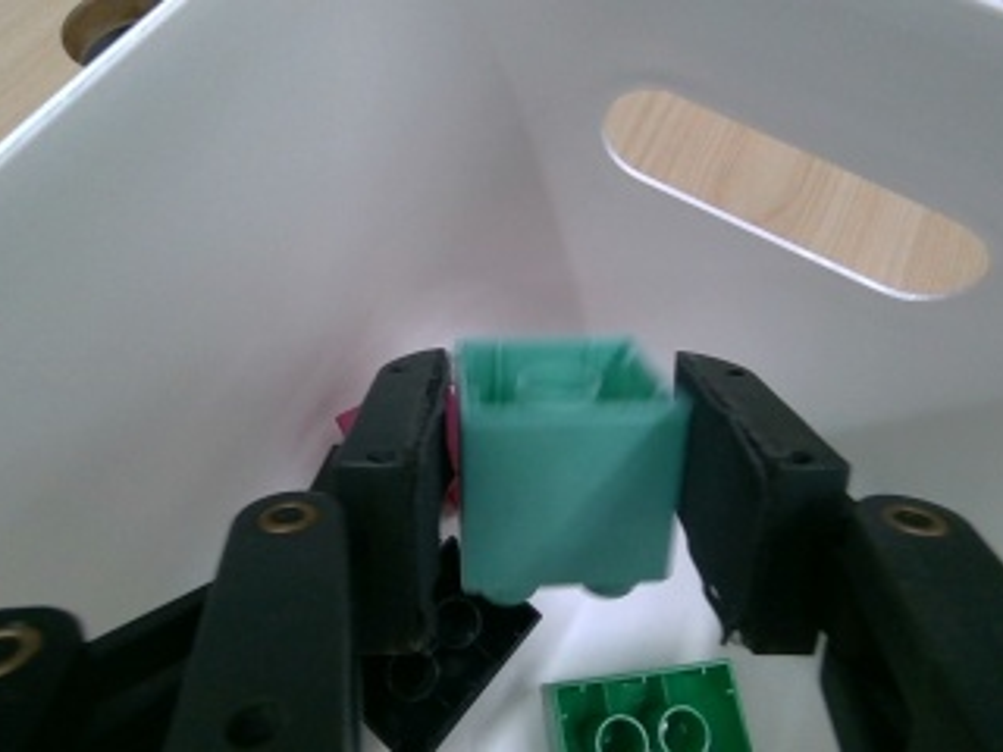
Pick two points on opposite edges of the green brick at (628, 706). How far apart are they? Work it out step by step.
Physical size ≈ 5.0 cm
Opposite edges: (546, 706), (741, 706)
Size in the image = 741 − 546 = 195 px
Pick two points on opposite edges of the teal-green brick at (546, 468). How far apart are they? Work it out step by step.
Physical size ≈ 3.1 cm
Opposite edges: (463, 472), (683, 463)
Size in the image = √((683 − 463)² + (472 − 463)²) = 220 px
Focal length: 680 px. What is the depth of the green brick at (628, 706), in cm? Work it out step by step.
Distance = focal length × physical size ÷ size in the image = 680 × 5.0 ÷ 195 = 17.4 cm
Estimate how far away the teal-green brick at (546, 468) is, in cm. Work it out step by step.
Distance = focal length × physical size ÷ size in the image = 680 × 3.1 ÷ 220 = 9.6 cm
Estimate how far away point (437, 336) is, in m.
0.21
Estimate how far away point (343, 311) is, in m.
0.17
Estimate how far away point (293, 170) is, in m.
0.13
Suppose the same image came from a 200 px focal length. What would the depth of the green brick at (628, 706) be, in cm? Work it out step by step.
Distance = focal length × physical size ÷ size in the image = 200 × 5.0 ÷ 195 = 5.1 cm
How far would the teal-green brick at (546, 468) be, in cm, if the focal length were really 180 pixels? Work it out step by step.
Distance = focal length × physical size ÷ size in the image = 180 × 3.1 ÷ 220 = 2.5 cm
